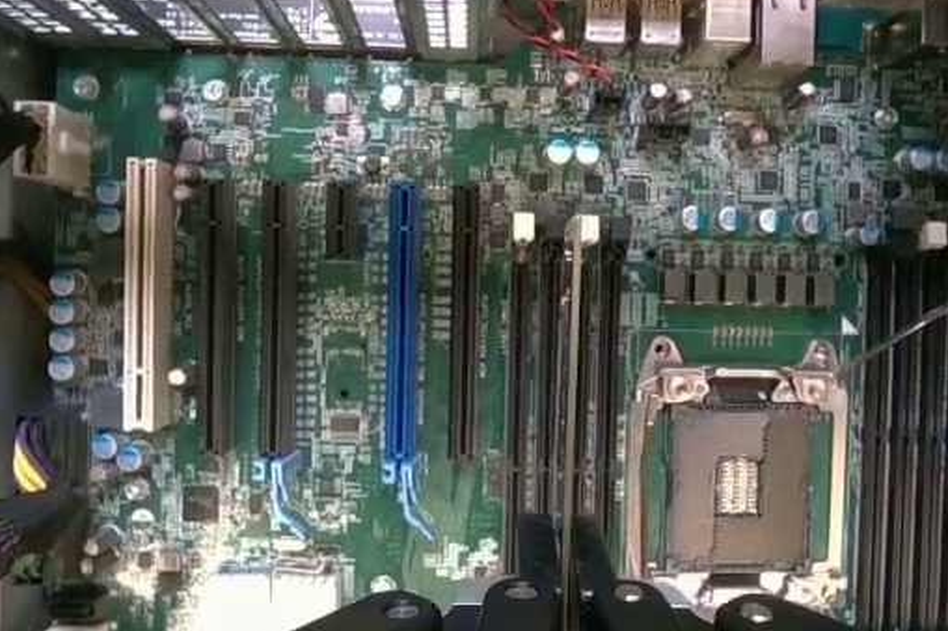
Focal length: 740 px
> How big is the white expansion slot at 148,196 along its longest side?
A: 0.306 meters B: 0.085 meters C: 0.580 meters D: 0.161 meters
B
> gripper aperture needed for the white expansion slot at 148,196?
0.013 meters
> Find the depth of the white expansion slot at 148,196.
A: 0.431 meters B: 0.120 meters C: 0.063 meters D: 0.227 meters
D
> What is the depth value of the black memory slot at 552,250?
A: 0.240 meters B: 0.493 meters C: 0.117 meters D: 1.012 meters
A
